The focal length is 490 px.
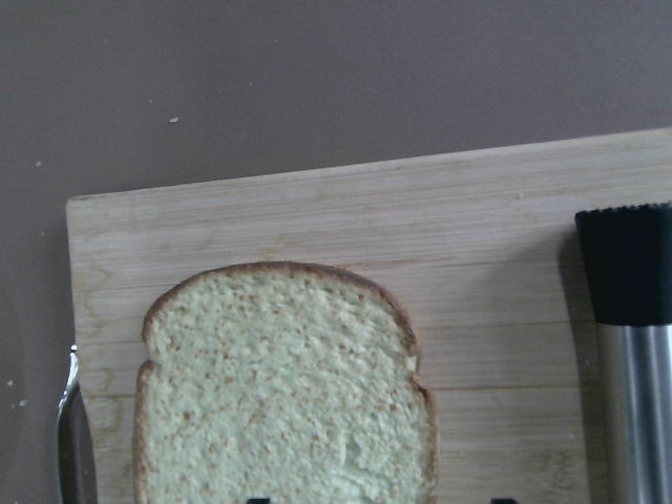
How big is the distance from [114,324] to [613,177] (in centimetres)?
20.1

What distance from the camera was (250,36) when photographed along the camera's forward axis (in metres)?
0.214

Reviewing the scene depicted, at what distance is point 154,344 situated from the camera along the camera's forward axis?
0.180 meters

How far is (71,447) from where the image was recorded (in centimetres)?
22.2

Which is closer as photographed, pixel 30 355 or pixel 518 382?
pixel 518 382

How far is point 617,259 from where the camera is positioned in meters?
0.143

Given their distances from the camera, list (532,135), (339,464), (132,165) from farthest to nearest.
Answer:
(132,165)
(532,135)
(339,464)

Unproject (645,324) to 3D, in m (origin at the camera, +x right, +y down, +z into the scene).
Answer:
(0.090, 0.022, 0.141)

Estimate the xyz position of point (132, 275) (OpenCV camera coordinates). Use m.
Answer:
(-0.085, 0.011, 0.203)

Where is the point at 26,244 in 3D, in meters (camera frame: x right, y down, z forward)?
(-0.149, -0.003, 0.233)

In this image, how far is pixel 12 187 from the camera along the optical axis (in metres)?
0.235

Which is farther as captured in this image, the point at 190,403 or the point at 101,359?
the point at 101,359

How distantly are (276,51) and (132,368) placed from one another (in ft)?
0.485

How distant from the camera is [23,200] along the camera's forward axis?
0.767 ft

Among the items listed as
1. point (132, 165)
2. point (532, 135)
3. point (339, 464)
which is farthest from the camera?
point (132, 165)

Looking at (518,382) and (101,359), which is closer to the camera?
(518,382)

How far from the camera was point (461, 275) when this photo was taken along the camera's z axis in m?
0.178

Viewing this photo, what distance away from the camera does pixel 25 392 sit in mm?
231

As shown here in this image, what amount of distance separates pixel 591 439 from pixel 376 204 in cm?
11.2

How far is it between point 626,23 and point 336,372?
6.72 inches

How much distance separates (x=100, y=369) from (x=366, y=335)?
118 mm

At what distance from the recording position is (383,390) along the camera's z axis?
0.165 meters

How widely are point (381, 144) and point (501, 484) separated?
0.137 meters
